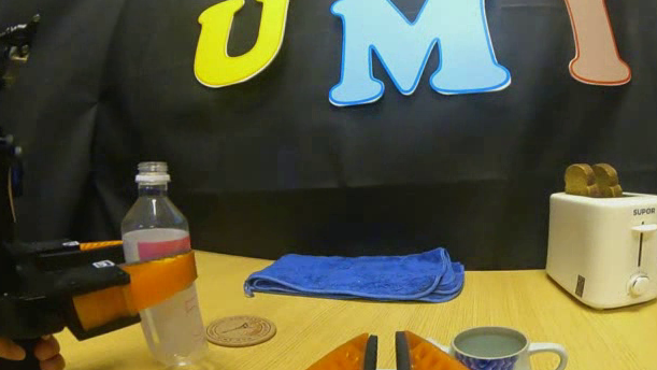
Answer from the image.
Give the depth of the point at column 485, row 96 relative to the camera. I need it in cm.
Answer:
The depth is 57.0cm.
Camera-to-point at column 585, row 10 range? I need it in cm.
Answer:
Roughly 48.5cm.
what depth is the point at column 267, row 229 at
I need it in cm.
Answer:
Around 74.8cm.
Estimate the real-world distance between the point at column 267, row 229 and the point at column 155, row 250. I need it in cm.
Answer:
I'd say 50.7cm.
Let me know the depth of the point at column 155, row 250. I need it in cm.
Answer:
Approximately 24.4cm.
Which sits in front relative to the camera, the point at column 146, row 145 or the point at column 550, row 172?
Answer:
The closer one is the point at column 550, row 172.
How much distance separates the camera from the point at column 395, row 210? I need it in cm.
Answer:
63.9cm.
